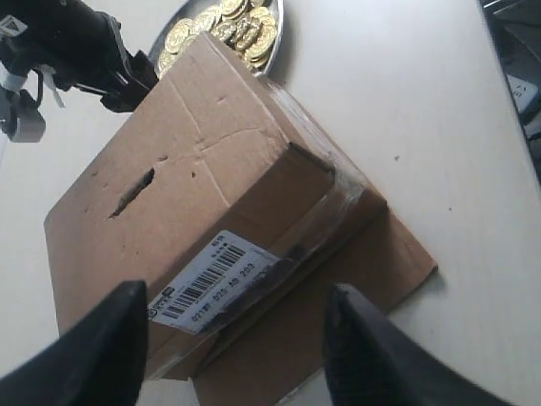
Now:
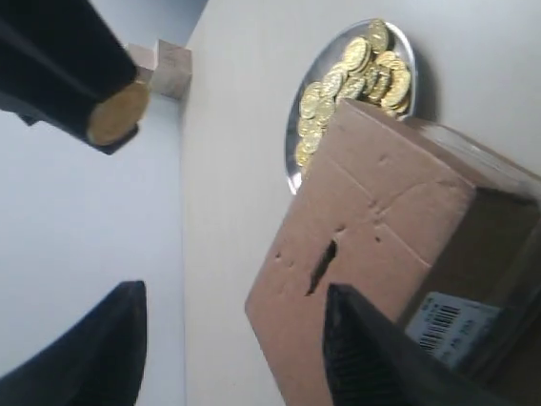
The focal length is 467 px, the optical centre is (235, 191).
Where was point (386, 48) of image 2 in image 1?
[262, 3]
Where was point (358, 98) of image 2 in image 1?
[223, 46]
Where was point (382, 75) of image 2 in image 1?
[252, 27]
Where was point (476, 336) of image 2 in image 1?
[254, 282]
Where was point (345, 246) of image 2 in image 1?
[162, 175]
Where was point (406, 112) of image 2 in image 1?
[261, 69]
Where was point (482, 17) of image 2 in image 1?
[348, 4]
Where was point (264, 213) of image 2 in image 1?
[101, 136]
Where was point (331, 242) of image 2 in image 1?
[151, 169]
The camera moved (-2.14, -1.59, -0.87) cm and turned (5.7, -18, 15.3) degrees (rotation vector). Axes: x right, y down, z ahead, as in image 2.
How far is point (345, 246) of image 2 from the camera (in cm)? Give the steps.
Match in image 1: (162, 175)
Lens distortion: small
Corrected for the turn = (162, 175) rotated by (-5.7, 18, -15.3) degrees = (313, 222)
Shift in x = 313 − 345 = -32 px
Pixels from centre = 313 − 235 = 78 px
Depth = (focal length × move right − pixels from centre × move ahead) ÷ shift = (467 × (-2.14) − 78 × (-0.87)) ÷ (-32) = (-999.38 − (-67.86)) ÷ (-32) = -931.52 ÷ (-32) = 29.1 cm
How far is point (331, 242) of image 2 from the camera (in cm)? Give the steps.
Match in image 1: (151, 169)
Lens distortion: small
Corrected for the turn = (151, 169) rotated by (-5.7, 18, -15.3) degrees = (301, 219)
Shift in x = 301 − 331 = -30 px
Pixels from centre = 301 − 235 = 66 px
Depth = (focal length × move right − pixels from centre × move ahead) ÷ shift = (467 × (-2.14) − 66 × (-0.87)) ÷ (-30) = (-999.38 − (-57.42)) ÷ (-30) = -941.96 ÷ (-30) = 31.4 cm
